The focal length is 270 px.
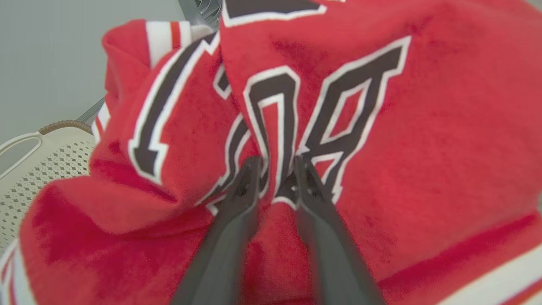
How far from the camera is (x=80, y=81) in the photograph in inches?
20.88

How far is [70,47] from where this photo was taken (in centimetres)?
48.7

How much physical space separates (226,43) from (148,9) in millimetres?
625

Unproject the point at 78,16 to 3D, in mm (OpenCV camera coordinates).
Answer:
(-363, -256, 481)

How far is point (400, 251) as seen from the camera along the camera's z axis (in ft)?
0.290

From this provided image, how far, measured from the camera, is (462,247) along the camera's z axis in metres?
0.093

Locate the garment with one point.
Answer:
(411, 126)

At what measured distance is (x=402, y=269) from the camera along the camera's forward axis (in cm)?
9.1

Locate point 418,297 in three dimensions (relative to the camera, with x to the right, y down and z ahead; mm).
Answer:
(48, 47, 86)

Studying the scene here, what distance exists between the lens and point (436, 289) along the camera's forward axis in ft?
0.284

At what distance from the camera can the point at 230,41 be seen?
0.094 metres

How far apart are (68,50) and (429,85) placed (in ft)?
2.002

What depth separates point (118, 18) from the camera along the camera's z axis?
1.778ft
